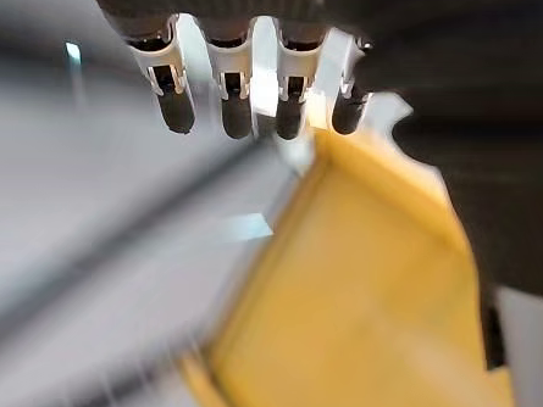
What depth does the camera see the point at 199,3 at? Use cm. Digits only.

7.8

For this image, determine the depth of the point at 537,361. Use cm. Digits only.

6.9

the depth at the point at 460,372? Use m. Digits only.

0.274

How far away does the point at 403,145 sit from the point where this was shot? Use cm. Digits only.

7.1

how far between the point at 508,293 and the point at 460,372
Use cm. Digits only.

24.9

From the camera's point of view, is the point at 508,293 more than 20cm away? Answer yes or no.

No

